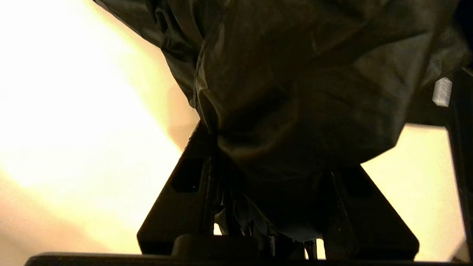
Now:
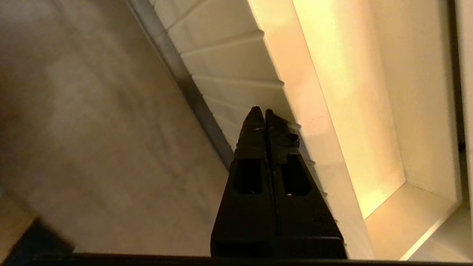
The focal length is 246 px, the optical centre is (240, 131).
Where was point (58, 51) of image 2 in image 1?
out of view
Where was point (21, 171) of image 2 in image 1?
out of view
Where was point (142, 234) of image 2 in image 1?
out of view
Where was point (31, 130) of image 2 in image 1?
out of view
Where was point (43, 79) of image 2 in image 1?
out of view
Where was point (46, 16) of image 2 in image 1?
out of view
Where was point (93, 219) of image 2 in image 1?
out of view
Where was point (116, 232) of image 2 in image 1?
out of view
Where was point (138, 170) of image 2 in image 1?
hidden
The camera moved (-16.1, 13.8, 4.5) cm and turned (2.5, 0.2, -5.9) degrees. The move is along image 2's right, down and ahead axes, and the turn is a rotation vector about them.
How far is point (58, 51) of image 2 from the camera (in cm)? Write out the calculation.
In image 1: out of view, so can't triangulate
Depth ≈ 39.3 cm
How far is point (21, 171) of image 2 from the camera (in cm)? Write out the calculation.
In image 1: out of view, so can't triangulate
Depth ≈ 39.9 cm
